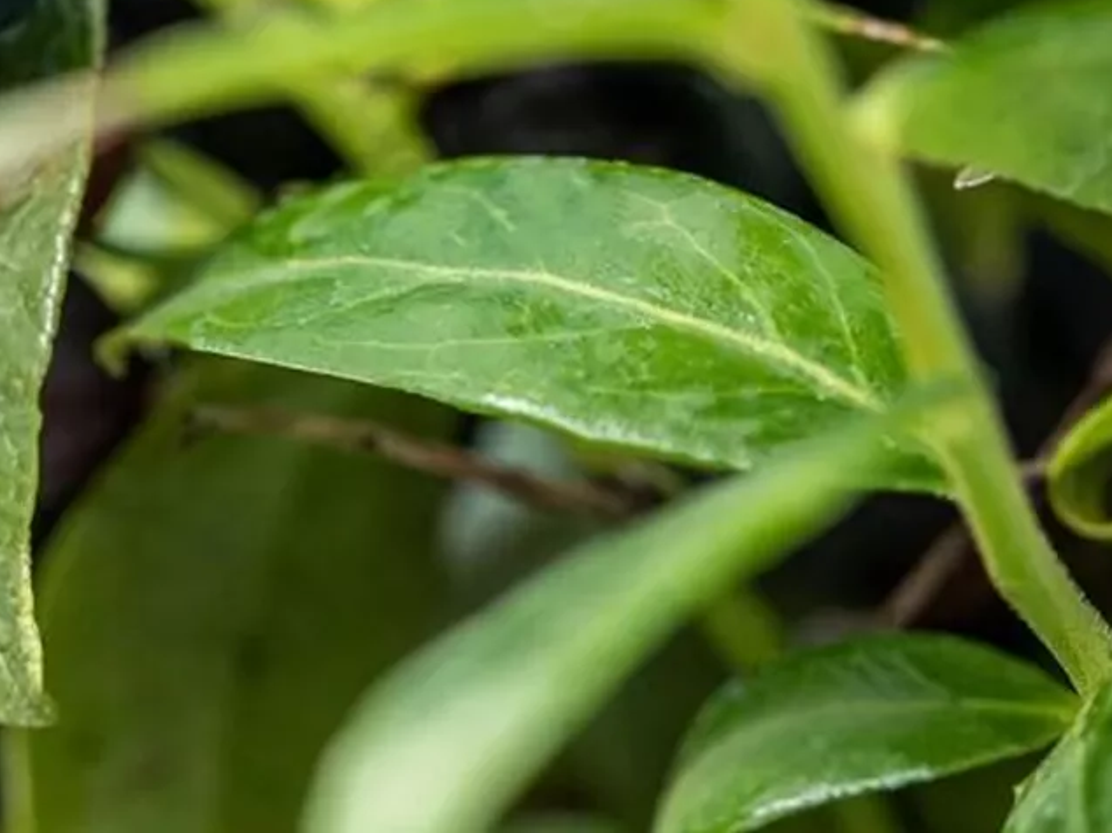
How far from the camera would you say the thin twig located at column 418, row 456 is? It's 6.7 inches away.
